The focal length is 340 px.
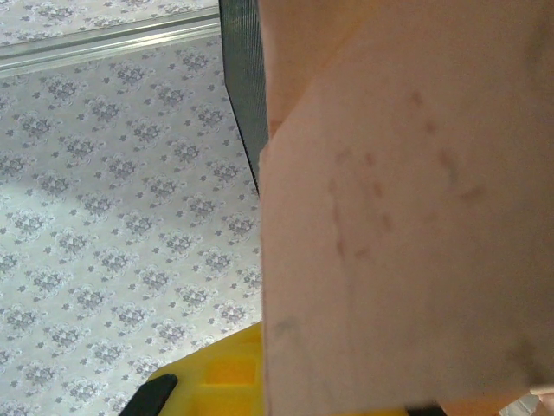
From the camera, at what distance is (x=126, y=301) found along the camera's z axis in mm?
677

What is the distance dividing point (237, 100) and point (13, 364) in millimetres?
681

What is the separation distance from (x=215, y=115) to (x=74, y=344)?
1.762 ft

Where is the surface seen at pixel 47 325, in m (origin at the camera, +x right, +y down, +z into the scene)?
(-0.452, 0.229, 0.655)

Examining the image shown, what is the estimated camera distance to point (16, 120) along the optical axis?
63.6 centimetres

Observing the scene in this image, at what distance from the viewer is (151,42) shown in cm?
66.2

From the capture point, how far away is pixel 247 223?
70.9 cm

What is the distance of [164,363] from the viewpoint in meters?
0.69

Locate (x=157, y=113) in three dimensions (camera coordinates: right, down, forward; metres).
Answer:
(-0.242, -0.191, 0.677)

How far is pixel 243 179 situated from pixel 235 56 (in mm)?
401

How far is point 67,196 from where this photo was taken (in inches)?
25.78

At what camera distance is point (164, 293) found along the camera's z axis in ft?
2.26

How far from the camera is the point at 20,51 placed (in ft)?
2.00

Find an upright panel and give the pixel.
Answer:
[407, 225]

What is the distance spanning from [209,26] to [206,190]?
32.8cm
